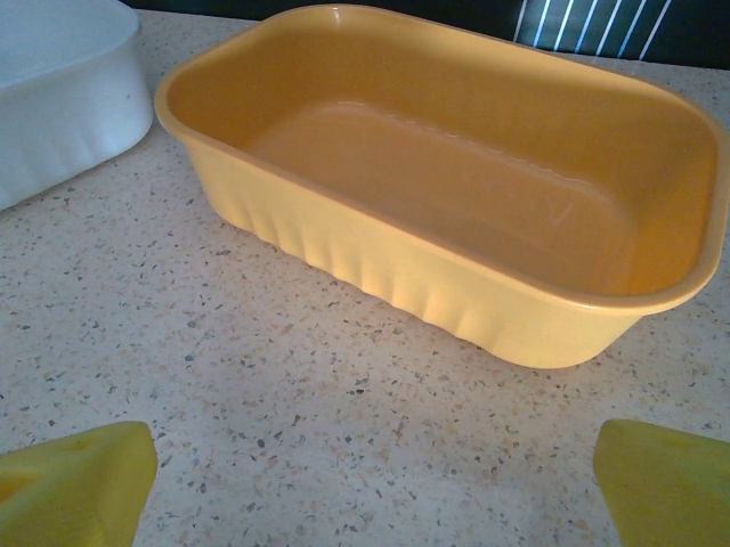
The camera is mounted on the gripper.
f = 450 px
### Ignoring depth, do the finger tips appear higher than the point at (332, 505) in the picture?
Yes.

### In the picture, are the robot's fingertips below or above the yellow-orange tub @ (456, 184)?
Below.

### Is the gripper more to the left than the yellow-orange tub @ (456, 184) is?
Yes.

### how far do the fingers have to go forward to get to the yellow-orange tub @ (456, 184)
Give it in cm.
About 19.3 centimetres.

